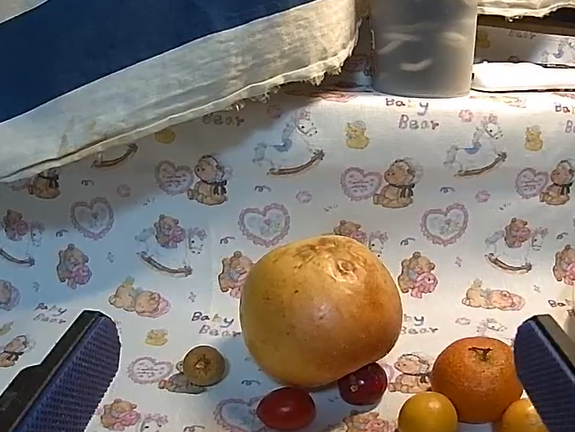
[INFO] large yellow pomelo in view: yep
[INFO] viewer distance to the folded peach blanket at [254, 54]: not found
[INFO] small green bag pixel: not in this picture
